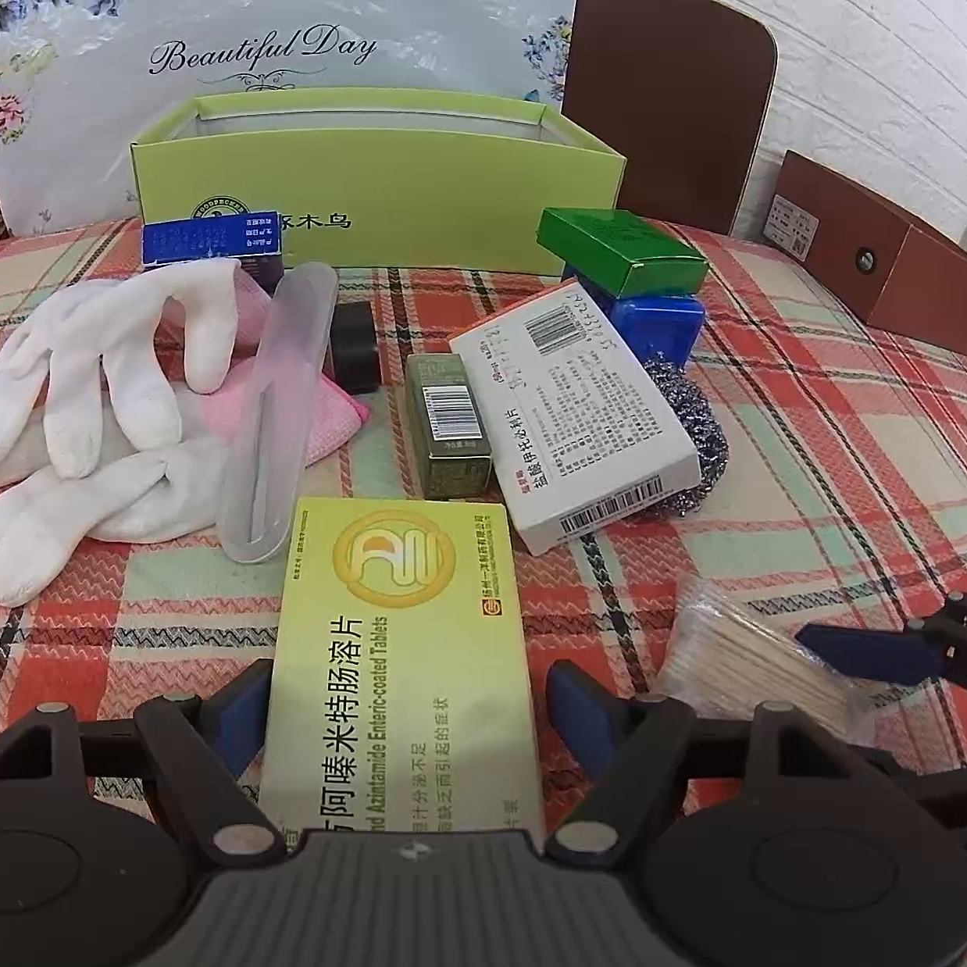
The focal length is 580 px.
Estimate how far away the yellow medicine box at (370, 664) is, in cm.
14.2
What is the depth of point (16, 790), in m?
0.061
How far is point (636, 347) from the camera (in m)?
0.247
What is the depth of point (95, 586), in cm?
17.6
